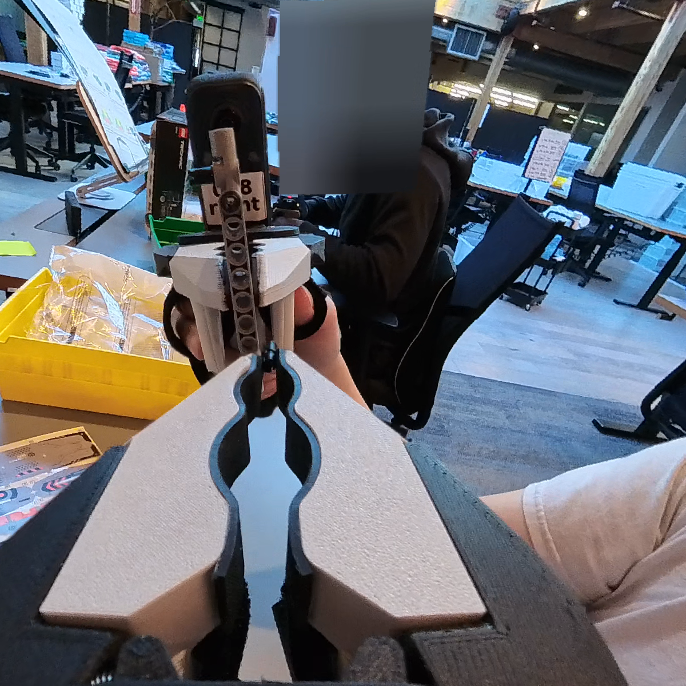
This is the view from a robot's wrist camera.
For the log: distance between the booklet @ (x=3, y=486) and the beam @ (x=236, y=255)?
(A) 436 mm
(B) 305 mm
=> (A)
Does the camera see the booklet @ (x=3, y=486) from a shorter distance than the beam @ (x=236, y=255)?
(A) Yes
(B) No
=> (B)
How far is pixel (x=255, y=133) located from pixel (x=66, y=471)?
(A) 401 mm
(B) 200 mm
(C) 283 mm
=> (A)
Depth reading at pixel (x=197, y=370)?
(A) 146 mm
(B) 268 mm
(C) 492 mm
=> (B)
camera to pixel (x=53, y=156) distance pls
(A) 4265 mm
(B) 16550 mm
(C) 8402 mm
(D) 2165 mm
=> (A)
